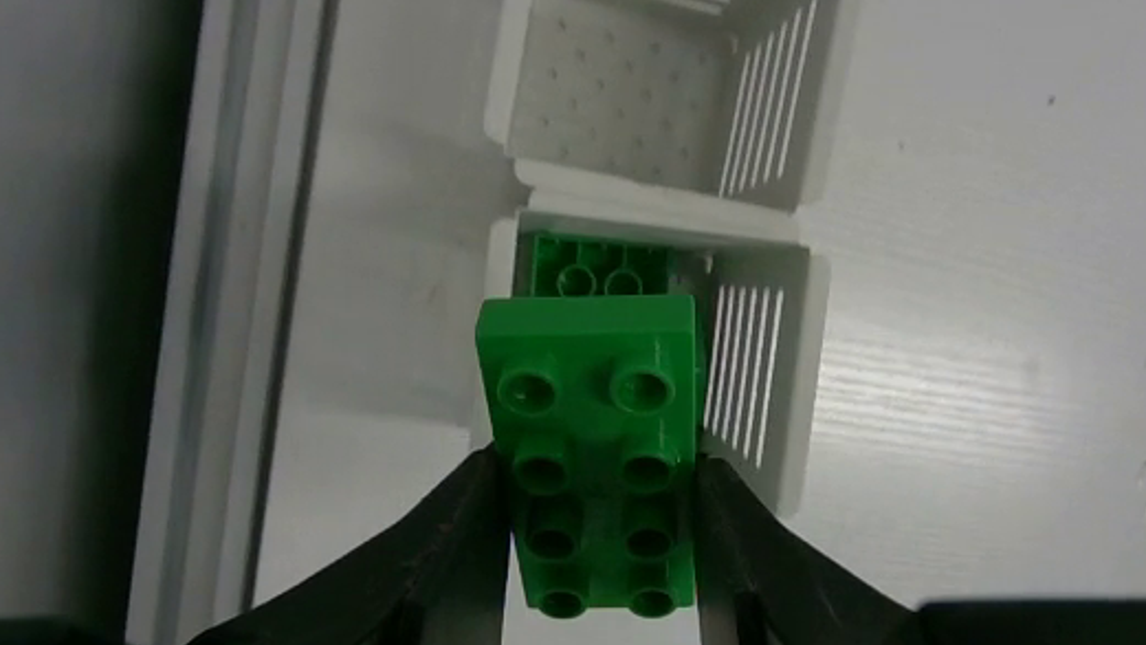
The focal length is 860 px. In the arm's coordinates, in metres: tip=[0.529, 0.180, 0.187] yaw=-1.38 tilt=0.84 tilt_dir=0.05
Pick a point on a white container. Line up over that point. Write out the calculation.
White container: at (680, 3)
Spot straight below the gripper: (602, 473)
Gap right in the picture ≈ 0.043 m
Gap up in the picture ≈ 0.135 m
Picture right, in the arm's axes = (cos(yaw), sin(yaw)) = (cos(-1.38), sin(-1.38)) = (0.190, -0.982)
Picture up, in the arm's axes = (-sin(yaw), cos(yaw)) = (0.982, 0.190)
Move = gap right * picture right + gap up * picture up = 0.043 * (0.190, -0.982) + 0.135 * (0.982, 0.190) = (0.141, -0.017) m
New position = tip + move = (0.529, 0.180) + (0.141, -0.017) = (0.670, 0.163) m
Length of the move = sqrt(0.141^2 + (-0.017)^2) = 0.142 m
Already lined up (within 0.02 m)? 0.142 >= 0.02, so no
